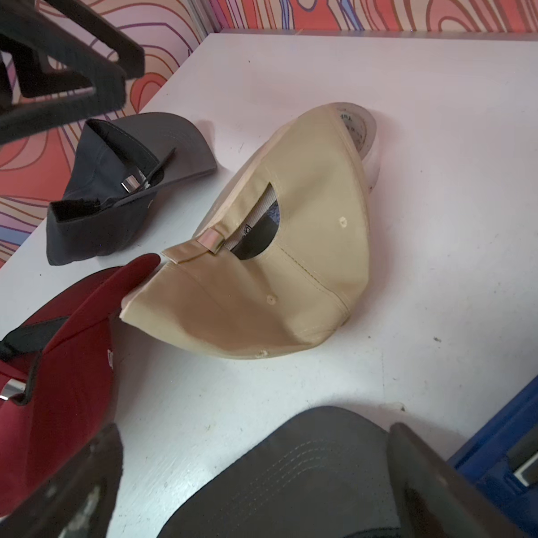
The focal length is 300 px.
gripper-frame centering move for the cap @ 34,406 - left 14cm, down 7cm
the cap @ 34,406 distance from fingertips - 18cm
